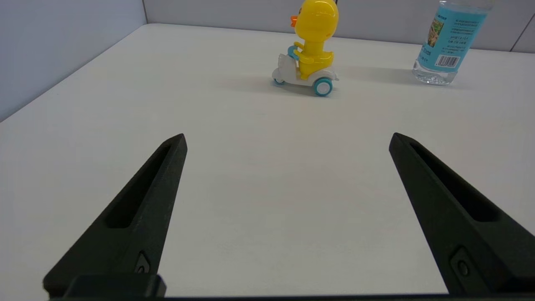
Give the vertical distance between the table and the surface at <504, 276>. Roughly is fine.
0.12 metres.
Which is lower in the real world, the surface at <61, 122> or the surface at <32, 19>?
The surface at <61, 122>.
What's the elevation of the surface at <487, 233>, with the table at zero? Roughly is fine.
0.13 metres.
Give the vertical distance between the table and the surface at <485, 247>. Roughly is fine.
0.12 metres.
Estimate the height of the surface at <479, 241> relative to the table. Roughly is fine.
0.12 metres.
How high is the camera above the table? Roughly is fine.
0.18 metres.
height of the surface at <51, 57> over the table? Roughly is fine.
0.03 metres.
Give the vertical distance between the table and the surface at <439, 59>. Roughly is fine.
0.04 metres.
